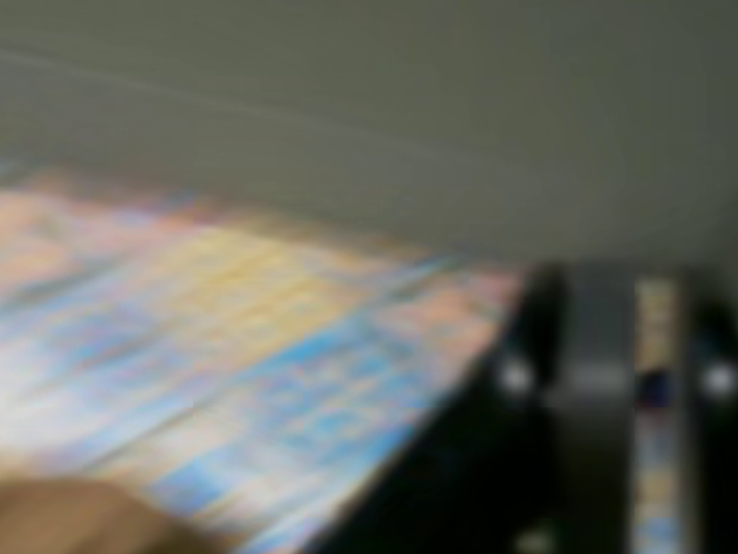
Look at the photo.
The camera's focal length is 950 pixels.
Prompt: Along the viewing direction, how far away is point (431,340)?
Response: 527 mm

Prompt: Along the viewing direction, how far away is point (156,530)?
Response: 437 mm

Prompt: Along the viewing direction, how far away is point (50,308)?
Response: 508 mm

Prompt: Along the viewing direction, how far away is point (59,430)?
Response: 469 mm

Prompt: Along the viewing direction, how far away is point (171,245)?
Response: 545 mm

